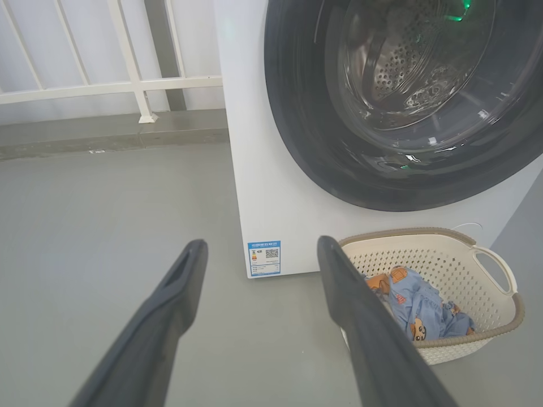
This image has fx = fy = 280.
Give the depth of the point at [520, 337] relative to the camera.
about 510 mm
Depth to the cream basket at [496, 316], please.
about 462 mm
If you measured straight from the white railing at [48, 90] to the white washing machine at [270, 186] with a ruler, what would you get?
about 1028 mm
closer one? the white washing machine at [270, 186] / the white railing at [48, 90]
the white washing machine
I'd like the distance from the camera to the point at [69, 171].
about 978 mm
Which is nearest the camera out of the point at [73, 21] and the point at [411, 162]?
the point at [411, 162]
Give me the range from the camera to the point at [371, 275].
about 604 mm
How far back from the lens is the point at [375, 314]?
about 66 mm
